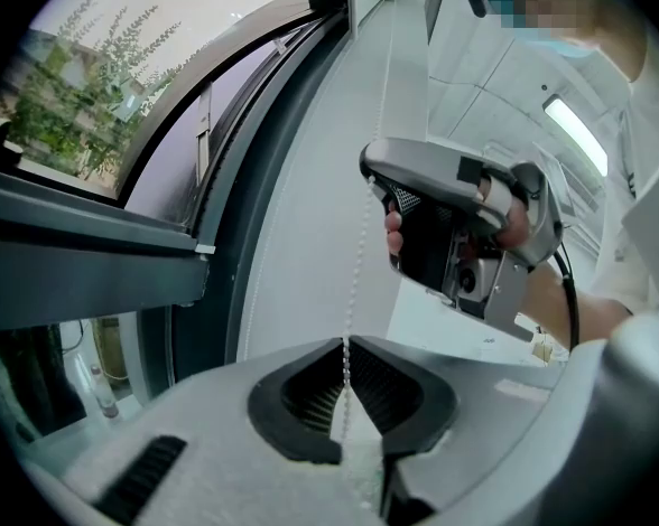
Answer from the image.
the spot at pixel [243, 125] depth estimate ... 18.6 centimeters
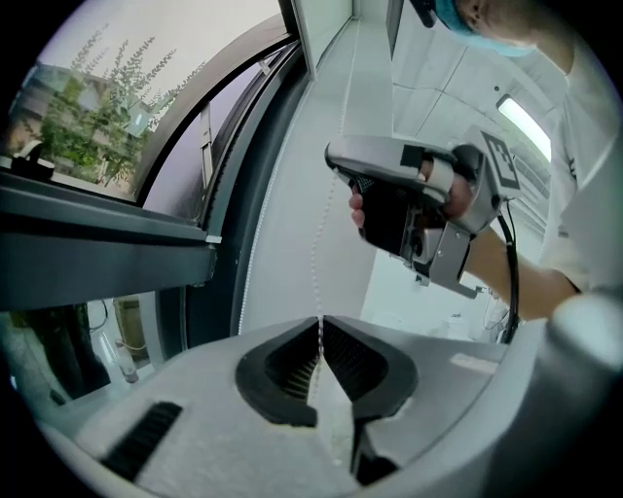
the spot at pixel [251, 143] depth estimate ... 25.1 centimeters
